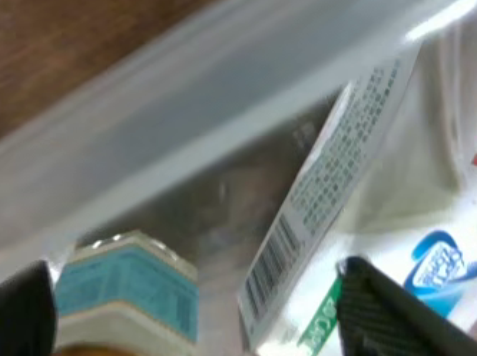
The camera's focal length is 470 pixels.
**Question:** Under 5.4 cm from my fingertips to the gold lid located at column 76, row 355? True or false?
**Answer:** true

